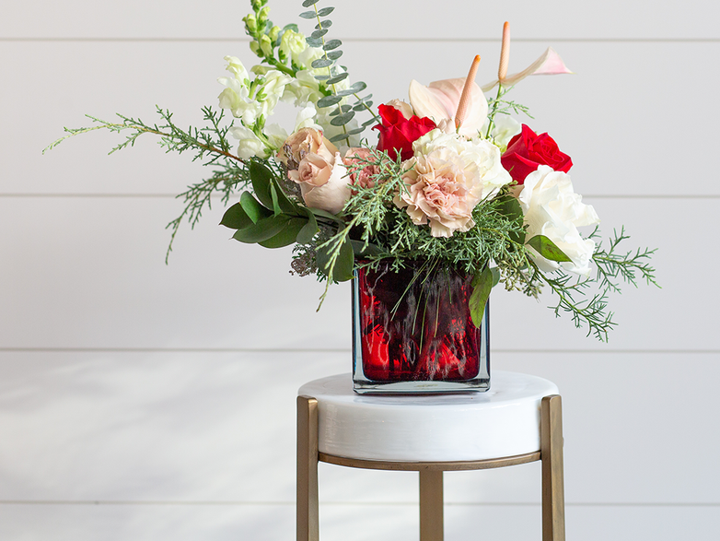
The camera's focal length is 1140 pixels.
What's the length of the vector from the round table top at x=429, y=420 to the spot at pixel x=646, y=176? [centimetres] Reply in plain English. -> Around 53.5 centimeters, point to point.
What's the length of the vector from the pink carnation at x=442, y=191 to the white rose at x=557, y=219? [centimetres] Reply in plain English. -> Around 10.7 centimeters, point to point.
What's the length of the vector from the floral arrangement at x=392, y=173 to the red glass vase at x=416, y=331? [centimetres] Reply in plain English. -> Around 15.6 centimeters, point to point.
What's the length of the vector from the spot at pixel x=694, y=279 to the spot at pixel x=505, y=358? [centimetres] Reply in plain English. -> Around 25.4 centimeters, point to point.
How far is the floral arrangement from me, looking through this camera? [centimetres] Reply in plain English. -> About 98.7 centimeters.
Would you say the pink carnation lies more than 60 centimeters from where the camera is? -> yes
